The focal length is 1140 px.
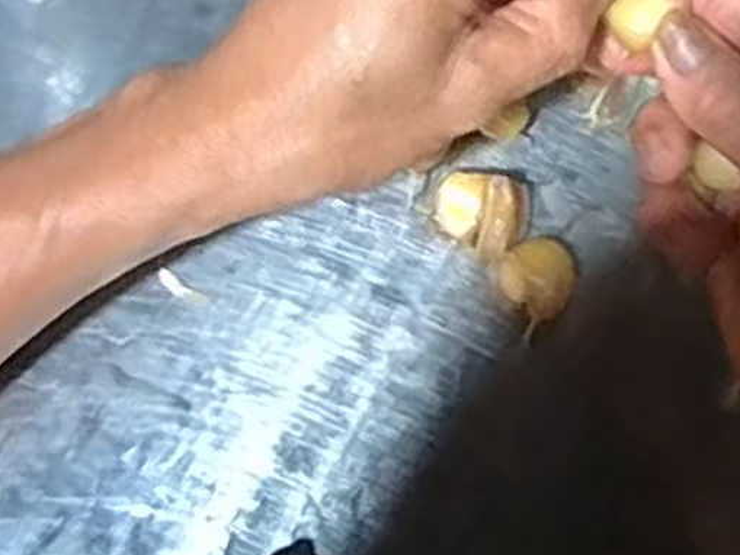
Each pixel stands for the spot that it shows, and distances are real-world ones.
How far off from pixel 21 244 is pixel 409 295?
0.139 m

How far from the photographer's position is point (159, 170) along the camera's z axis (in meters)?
0.322

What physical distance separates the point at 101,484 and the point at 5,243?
9.6 centimetres

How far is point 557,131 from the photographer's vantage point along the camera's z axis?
43.3 cm

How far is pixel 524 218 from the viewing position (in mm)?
405

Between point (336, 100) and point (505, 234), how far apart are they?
11.2cm

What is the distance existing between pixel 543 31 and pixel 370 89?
0.055 meters

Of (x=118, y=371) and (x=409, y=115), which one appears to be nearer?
(x=409, y=115)

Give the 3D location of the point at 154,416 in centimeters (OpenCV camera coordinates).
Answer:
(-7.4, 4.7, 38.7)

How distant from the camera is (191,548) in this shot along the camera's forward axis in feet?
1.218

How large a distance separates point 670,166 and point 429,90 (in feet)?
0.271

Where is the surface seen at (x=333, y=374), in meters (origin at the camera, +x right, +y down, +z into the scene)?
(-0.013, 0.033, 0.393)

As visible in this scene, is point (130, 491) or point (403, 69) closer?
point (403, 69)

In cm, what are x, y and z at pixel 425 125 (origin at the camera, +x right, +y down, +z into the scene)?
(1.5, -4.2, 31.8)

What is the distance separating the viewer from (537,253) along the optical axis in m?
0.397

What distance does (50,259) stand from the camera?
327 millimetres

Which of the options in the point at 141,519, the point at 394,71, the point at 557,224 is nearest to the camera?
the point at 394,71

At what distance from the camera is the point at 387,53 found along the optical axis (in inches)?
11.79

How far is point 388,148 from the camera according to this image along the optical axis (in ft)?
1.050

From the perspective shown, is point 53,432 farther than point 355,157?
Yes

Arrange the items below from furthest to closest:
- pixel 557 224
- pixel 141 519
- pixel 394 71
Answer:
1. pixel 557 224
2. pixel 141 519
3. pixel 394 71

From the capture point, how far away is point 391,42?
29.9 centimetres

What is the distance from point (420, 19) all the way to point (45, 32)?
20.8 cm
